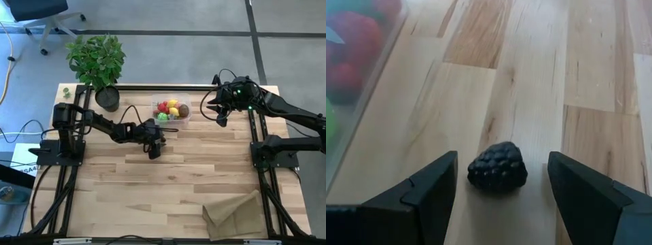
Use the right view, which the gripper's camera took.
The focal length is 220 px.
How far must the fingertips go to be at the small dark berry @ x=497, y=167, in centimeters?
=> 1.3
